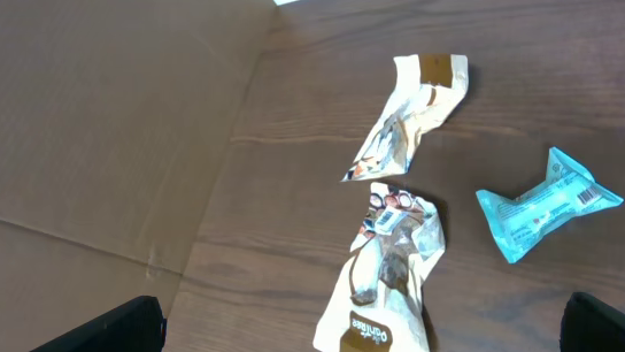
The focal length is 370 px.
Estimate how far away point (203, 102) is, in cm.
65.5
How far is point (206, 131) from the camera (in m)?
0.661
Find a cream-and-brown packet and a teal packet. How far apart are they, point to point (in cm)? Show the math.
Cream-and-brown packet: pixel (371, 330), depth ≈ 42.2 cm
Teal packet: pixel (568, 197), depth ≈ 37.7 cm
Difference in the image plane ≈ 24.8 cm
Depth difference = 42.2 - 37.7 = 4.5 cm
Distance = √(difference in the image plane² + depth difference²) = √(24.8² + 4.5²) = 25.2 cm
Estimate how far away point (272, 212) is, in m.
0.592
